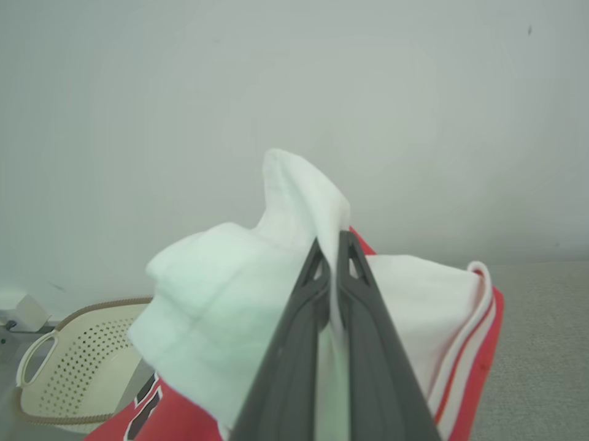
camera to the point at (234, 104) distance pls Answer: 359 mm
I'd like the distance from the camera to the point at (364, 90). Answer: 340 mm
What's the z-distance of the point at (219, 98) from the camera? Answer: 356 mm
What's the depth of the point at (504, 227) in this frame? Answer: 426 mm
